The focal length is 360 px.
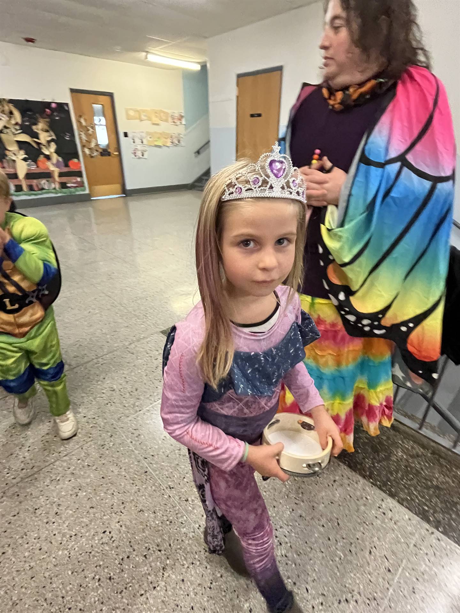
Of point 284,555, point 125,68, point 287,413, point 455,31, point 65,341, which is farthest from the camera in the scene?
point 125,68

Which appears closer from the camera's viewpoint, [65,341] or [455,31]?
[65,341]

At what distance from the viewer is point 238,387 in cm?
69

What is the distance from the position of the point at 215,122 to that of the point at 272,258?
21.3ft

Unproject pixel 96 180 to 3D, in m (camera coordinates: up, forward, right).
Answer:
(2.59, 7.30, -2.73)

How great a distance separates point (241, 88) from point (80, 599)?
610 centimetres

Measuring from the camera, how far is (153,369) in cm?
198

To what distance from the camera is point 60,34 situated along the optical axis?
5238mm

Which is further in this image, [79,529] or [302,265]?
[79,529]

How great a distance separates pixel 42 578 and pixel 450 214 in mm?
1536

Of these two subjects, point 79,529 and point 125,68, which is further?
point 125,68

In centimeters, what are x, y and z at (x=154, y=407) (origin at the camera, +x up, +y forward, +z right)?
(-49, 171, -36)

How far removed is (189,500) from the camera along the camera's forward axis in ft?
4.23

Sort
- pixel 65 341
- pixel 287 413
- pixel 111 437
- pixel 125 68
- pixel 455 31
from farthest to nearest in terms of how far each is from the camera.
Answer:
1. pixel 125 68
2. pixel 455 31
3. pixel 65 341
4. pixel 111 437
5. pixel 287 413

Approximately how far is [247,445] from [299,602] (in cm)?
67

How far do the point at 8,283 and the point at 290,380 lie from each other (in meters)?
1.02

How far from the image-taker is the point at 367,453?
149cm

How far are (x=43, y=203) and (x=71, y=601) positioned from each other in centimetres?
687

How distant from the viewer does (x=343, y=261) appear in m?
0.96

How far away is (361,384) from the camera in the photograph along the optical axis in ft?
4.19

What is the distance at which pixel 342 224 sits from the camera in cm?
95

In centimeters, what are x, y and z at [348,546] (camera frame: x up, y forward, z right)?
(-78, 115, 38)

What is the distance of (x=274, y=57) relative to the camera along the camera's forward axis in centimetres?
477
